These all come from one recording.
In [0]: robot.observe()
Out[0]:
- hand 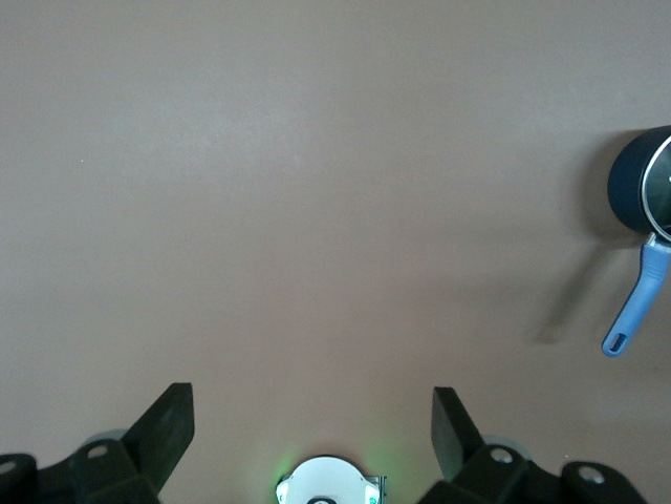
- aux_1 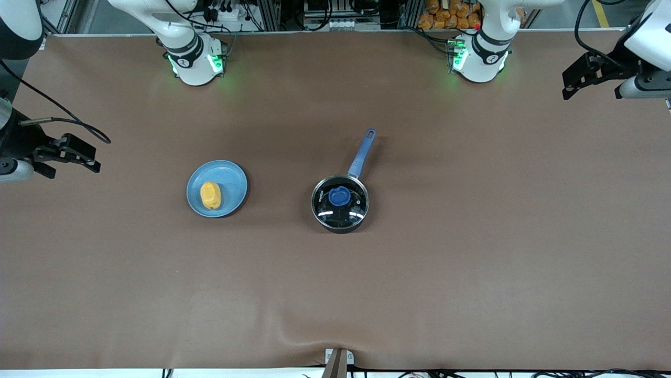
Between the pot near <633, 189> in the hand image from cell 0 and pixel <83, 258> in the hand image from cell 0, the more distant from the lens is pixel <83, 258> in the hand image from cell 0.
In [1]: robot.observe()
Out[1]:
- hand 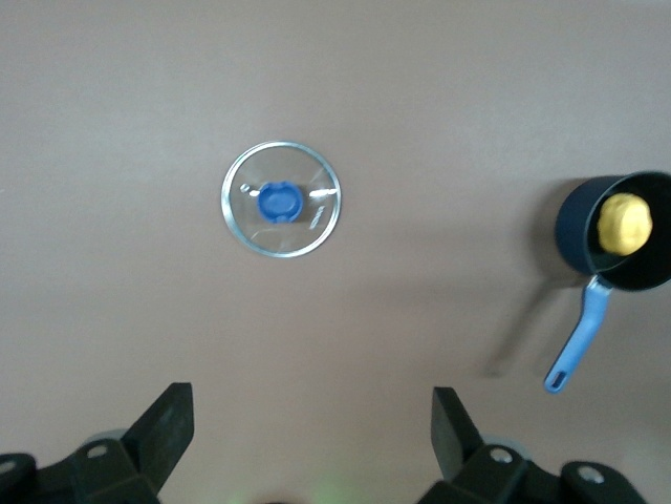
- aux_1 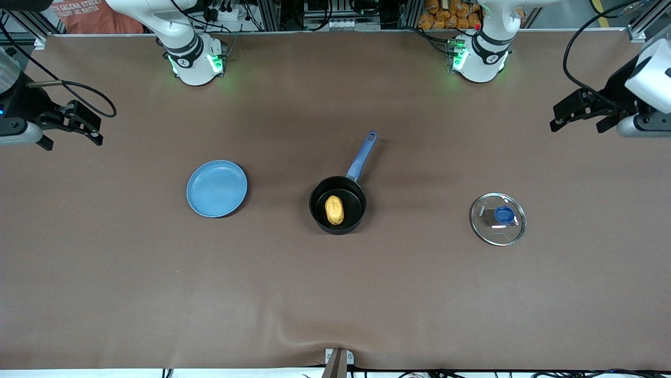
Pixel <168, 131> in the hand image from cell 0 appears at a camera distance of 63.4 centimeters.
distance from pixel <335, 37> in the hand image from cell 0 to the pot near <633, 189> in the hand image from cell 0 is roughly 47.2 centimeters
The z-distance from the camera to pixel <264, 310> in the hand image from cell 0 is 68.7 centimeters.
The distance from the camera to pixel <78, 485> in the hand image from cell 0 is 9.5 centimeters.
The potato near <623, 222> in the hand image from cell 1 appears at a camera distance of 57.9 centimeters.
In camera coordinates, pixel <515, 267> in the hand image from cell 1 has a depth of 64.9 centimeters.
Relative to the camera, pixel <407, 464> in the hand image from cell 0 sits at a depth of 73.2 centimeters.
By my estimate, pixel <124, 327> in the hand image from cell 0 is 70.8 centimeters from the camera.
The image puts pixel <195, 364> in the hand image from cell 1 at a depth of 64.9 centimeters.
